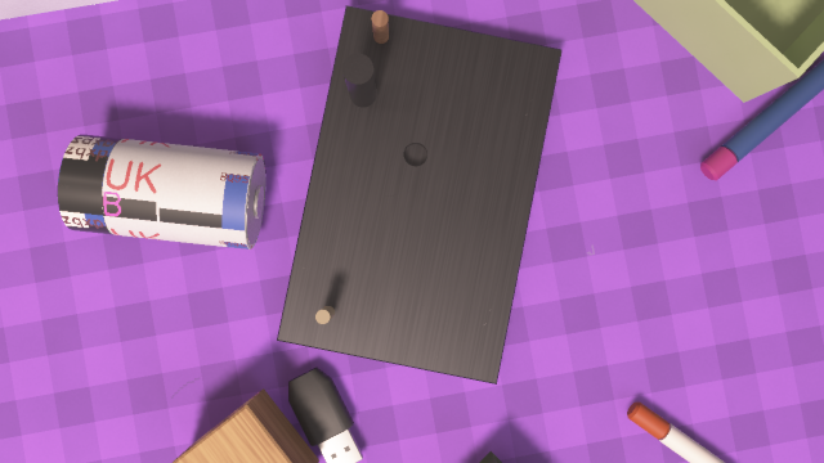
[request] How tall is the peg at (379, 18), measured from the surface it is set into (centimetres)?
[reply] 2
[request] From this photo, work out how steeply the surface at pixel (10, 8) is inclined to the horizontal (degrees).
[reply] 90
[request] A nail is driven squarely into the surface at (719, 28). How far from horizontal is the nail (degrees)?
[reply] 0
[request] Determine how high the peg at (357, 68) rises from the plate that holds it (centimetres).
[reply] 4
